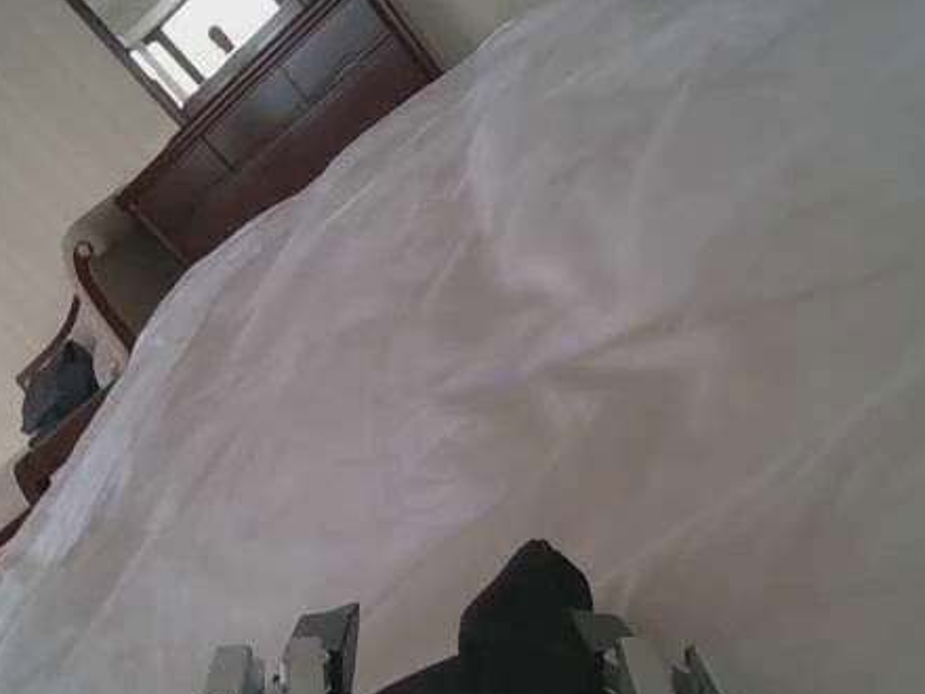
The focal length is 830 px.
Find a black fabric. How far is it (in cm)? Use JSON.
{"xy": [64, 383], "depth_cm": 318.8}
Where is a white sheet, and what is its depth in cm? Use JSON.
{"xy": [705, 291], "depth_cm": 31.8}
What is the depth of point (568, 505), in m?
0.288
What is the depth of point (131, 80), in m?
3.141
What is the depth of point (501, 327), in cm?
41.2
